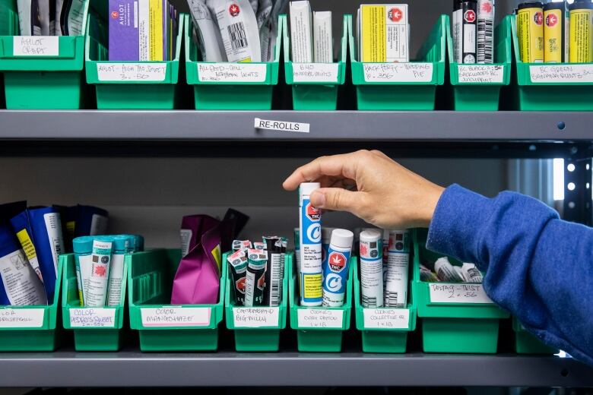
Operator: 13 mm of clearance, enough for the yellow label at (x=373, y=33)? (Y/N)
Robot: N
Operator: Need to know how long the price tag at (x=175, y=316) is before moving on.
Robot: 79 mm
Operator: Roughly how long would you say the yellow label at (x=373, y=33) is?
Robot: 66 mm
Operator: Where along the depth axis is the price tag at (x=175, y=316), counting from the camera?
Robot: 782 mm
